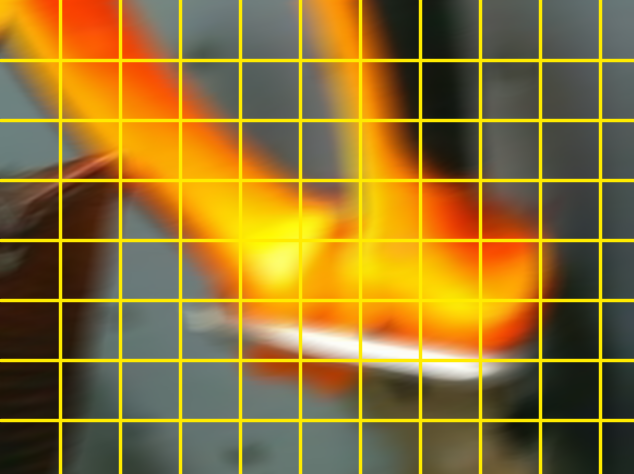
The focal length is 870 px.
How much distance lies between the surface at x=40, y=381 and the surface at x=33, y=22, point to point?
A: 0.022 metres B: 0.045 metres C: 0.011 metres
B
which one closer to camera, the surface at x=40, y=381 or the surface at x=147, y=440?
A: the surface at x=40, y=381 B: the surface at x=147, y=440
A
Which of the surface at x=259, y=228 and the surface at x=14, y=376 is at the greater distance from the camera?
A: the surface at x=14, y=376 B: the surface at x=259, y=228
B
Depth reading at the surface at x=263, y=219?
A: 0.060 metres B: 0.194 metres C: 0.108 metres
C
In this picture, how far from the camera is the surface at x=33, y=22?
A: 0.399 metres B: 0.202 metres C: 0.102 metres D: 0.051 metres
C
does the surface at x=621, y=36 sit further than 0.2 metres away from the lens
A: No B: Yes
A
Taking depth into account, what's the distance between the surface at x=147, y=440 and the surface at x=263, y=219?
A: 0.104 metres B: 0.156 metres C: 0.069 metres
A
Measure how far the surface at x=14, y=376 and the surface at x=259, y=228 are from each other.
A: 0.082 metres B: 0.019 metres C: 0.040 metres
C
